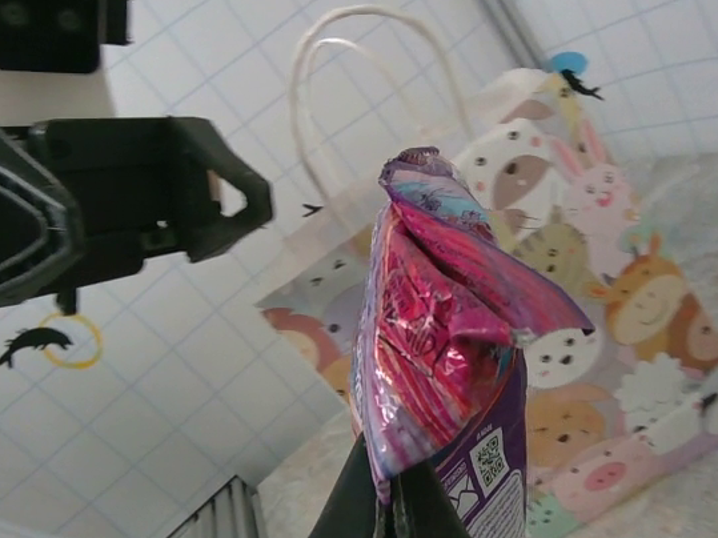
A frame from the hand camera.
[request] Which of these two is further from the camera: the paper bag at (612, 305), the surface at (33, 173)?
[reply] the paper bag at (612, 305)
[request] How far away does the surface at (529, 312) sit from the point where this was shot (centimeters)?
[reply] 8.5 cm
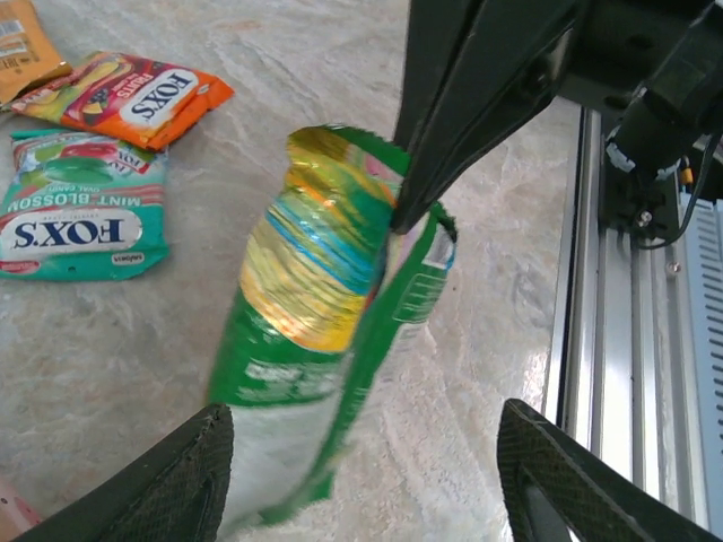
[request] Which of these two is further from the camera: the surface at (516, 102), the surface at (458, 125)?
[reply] the surface at (516, 102)
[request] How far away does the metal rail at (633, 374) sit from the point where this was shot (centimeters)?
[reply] 33.4 cm
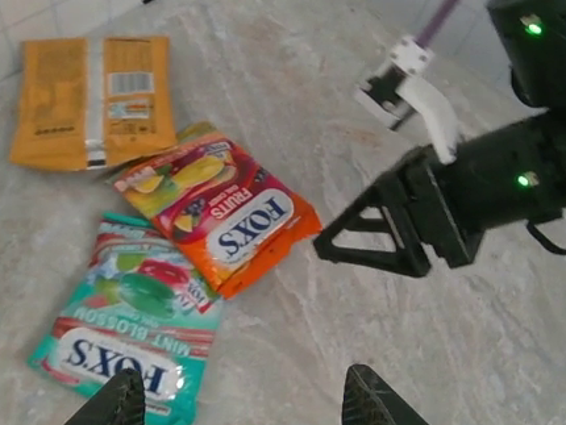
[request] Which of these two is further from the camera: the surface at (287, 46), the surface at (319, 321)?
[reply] the surface at (287, 46)
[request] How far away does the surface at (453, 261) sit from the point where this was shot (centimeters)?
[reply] 30.1 cm
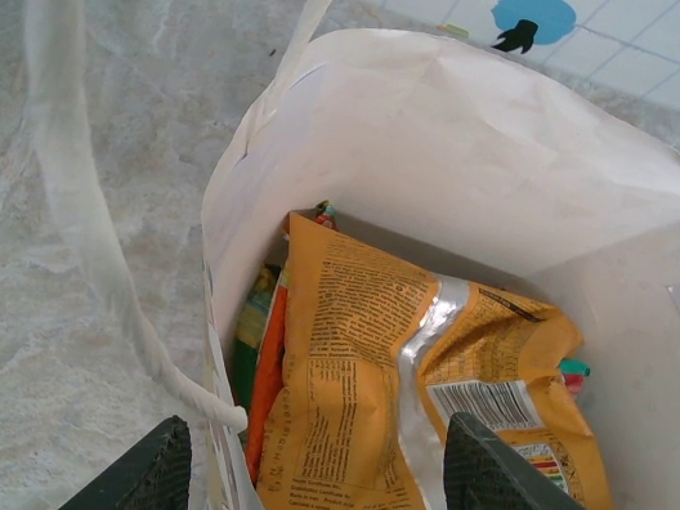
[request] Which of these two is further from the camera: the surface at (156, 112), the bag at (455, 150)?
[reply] the surface at (156, 112)
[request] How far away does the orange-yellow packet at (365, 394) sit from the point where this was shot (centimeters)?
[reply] 19.2 cm
